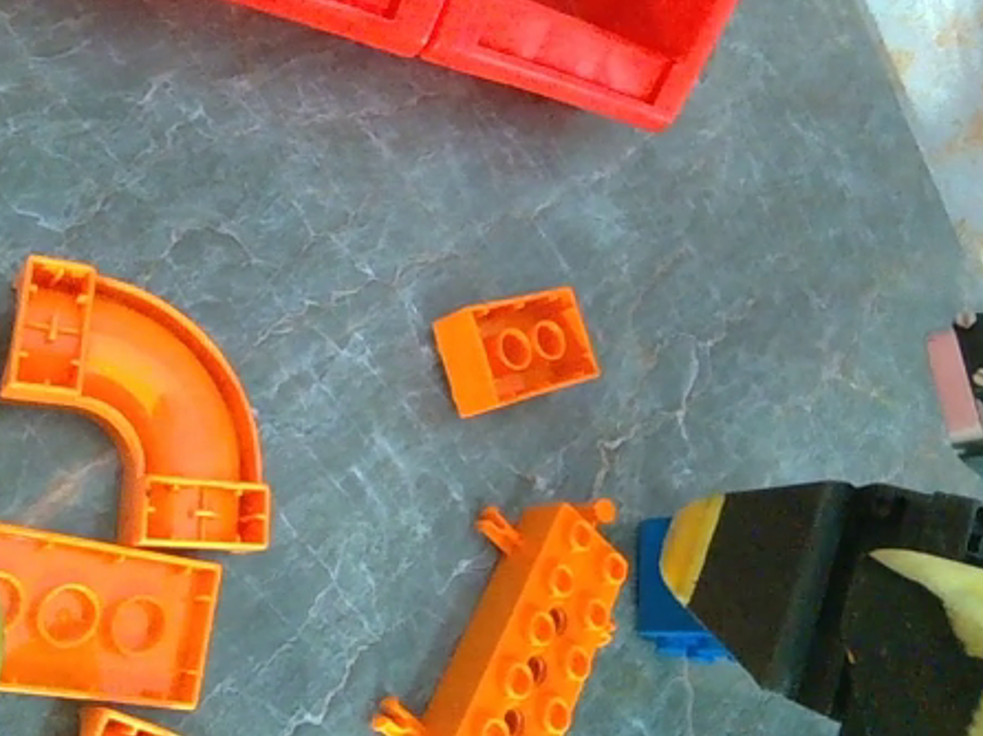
Does reaching the small block mean moving the hand left or right? Tell me briefly.
Answer: It's right for the small block.
Does reaching the long brick mean moving the hand left or right? Tell me briefly.
Answer: It's right for the long brick.
Does reaching the curved arch mean moving the hand left or right? Tell me briefly.
Answer: It's left for the curved arch.
